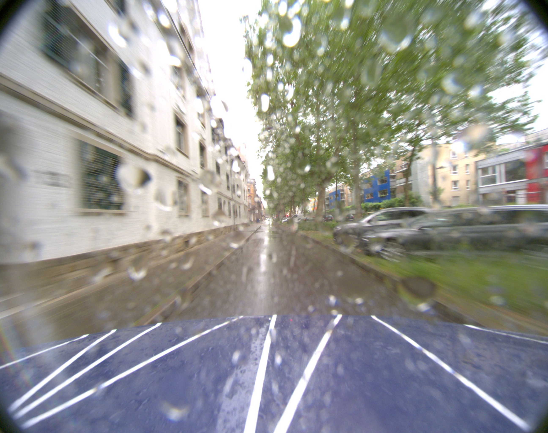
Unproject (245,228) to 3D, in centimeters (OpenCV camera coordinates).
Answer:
(-447, 147, 2888)

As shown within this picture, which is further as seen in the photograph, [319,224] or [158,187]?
[319,224]

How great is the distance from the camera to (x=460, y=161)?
1326 inches

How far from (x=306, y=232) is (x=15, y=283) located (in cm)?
1567

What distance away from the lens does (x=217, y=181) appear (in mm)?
16058

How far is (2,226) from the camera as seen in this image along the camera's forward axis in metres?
3.32

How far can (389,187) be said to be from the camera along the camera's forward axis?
41.4 metres

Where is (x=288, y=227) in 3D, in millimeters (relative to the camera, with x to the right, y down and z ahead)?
(1956, 1268, 28255)

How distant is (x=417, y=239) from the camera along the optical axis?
16.8 feet

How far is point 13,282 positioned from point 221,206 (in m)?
13.6

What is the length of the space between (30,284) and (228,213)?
16.2 meters

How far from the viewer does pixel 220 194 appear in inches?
653

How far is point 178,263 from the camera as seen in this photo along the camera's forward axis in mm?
7094

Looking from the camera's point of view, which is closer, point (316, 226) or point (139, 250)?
point (139, 250)

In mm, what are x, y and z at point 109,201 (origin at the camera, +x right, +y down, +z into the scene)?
(-4302, -439, 5009)

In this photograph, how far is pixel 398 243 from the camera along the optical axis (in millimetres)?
5472

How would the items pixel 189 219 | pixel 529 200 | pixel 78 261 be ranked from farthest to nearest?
pixel 529 200 → pixel 189 219 → pixel 78 261

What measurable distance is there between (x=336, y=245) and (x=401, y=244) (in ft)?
11.5

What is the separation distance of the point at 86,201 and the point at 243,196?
25.4 m

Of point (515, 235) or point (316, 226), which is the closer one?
point (515, 235)

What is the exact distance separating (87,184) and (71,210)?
2.23ft

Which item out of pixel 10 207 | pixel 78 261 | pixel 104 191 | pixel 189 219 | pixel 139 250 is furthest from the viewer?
pixel 189 219

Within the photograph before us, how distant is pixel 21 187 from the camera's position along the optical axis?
335 centimetres
